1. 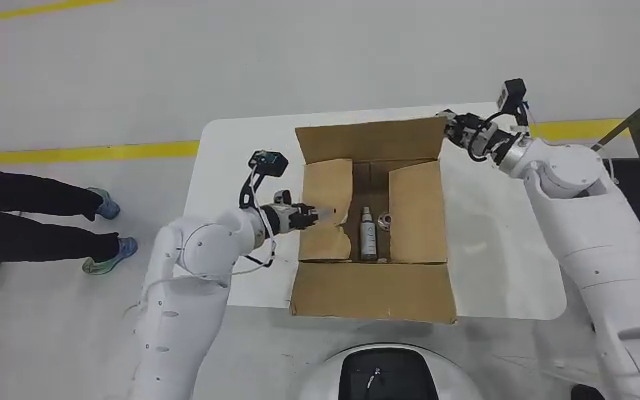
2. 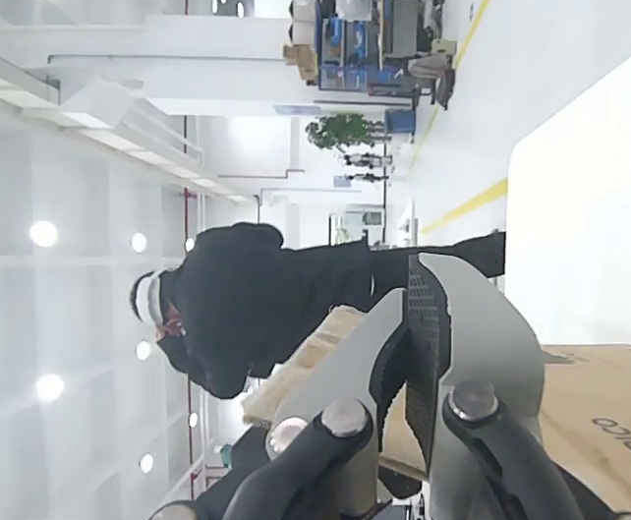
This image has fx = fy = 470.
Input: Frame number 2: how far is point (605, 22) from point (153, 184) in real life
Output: approx. 655 centimetres
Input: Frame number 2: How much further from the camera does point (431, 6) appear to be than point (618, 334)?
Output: approx. 479 centimetres
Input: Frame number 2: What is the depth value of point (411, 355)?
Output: approx. 11 centimetres
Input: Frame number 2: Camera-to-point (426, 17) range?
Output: approx. 526 centimetres
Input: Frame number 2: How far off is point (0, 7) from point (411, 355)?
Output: approx. 608 centimetres
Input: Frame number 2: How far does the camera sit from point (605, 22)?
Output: approx. 153 centimetres
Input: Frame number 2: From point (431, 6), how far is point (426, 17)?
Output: approx. 13 centimetres
